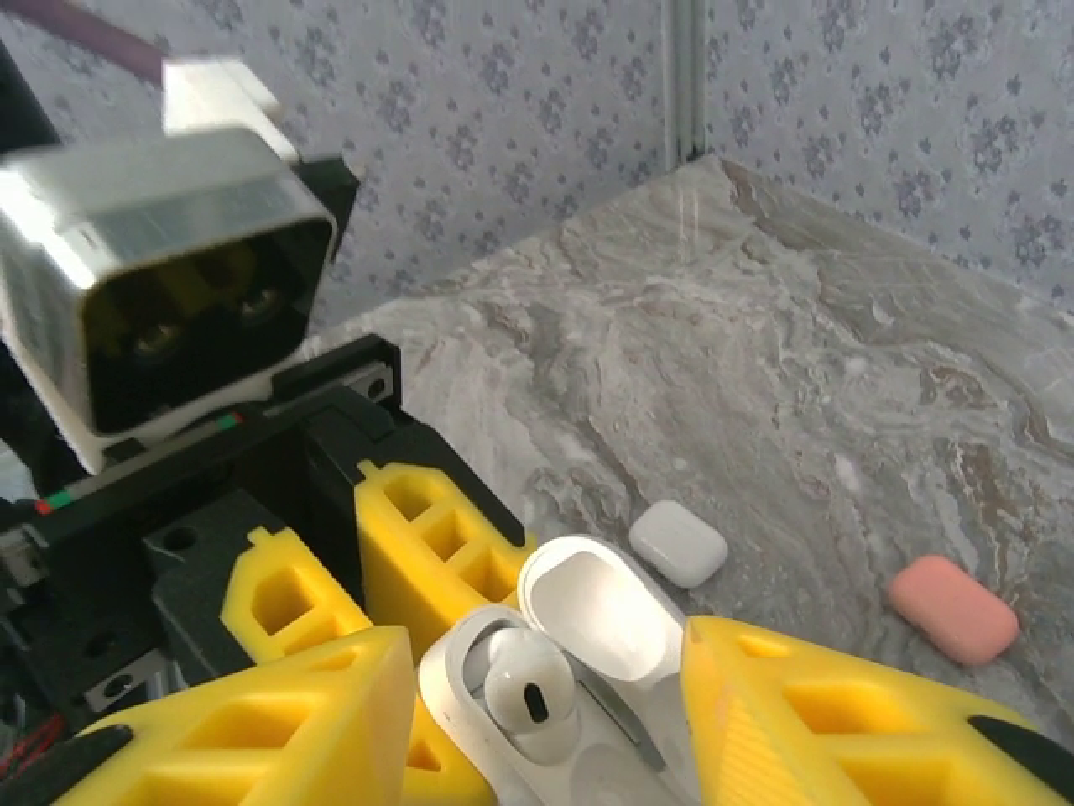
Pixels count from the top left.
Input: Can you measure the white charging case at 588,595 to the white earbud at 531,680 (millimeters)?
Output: 24 millimeters
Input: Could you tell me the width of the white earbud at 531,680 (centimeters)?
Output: 1.5 centimeters
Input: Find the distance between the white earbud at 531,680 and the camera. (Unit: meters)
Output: 0.106 meters
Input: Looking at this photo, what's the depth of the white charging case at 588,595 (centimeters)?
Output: 12.6 centimeters
